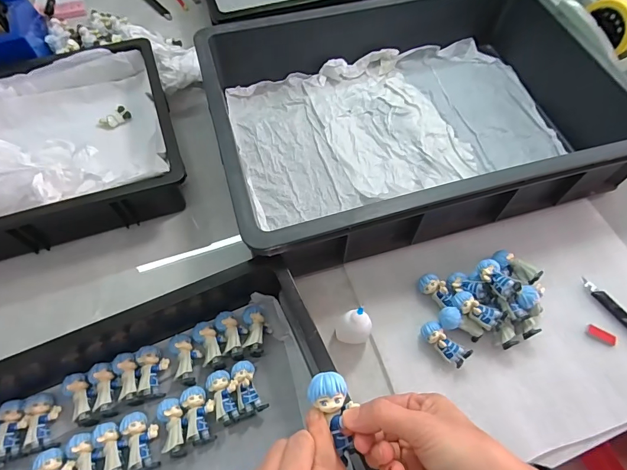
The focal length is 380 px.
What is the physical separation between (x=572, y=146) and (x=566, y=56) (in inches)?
5.62

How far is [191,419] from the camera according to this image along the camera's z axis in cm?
41.3

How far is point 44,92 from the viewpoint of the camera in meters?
0.625

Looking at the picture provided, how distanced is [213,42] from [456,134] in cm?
42.6

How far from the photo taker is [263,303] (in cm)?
49.5

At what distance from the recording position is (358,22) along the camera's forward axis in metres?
0.635

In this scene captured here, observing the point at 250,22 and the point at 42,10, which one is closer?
the point at 250,22

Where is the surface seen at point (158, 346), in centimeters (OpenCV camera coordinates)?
(-19.5, 14.1, 46.4)

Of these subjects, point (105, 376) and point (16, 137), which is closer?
point (105, 376)

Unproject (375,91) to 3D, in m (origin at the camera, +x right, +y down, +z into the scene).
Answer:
(0.113, -0.261, 0.704)

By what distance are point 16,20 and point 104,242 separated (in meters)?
0.419

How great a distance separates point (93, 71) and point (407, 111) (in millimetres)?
535

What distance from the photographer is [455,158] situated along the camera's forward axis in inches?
24.71

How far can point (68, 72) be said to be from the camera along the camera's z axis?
622mm

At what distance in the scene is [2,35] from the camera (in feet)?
2.011

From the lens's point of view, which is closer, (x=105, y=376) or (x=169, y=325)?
(x=105, y=376)

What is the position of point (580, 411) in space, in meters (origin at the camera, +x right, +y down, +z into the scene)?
(0.321, 0.215, 0.448)

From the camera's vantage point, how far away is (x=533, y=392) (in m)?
0.463

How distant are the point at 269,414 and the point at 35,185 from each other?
404 mm

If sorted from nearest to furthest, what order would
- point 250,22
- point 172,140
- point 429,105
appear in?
point 172,140 → point 250,22 → point 429,105

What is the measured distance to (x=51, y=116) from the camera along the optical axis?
64.4cm

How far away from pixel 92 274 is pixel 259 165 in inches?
11.60

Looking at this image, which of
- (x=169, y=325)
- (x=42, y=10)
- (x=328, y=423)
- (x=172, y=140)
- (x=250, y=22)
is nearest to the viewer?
(x=328, y=423)
